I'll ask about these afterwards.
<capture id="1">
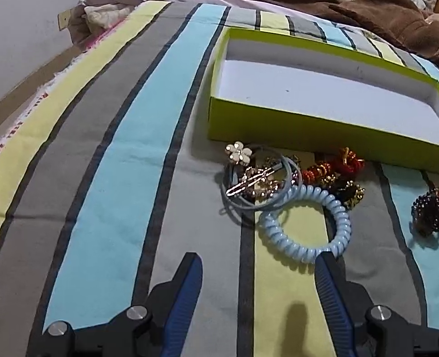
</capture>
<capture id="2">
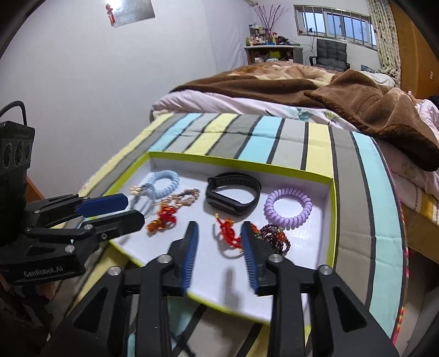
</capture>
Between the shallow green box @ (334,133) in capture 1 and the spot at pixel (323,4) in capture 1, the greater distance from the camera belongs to the spot at pixel (323,4) in capture 1.
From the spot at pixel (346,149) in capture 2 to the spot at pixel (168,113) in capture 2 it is 0.678 metres.
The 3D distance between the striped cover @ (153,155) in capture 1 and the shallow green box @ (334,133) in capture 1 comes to 0.124 metres.
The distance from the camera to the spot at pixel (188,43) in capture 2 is 1.218 metres.
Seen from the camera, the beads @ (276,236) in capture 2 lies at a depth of 0.142 metres.
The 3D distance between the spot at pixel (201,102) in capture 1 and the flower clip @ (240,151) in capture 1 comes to 0.077 metres.
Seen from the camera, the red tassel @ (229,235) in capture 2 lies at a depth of 0.153 metres.
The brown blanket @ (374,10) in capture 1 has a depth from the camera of 0.618 metres.
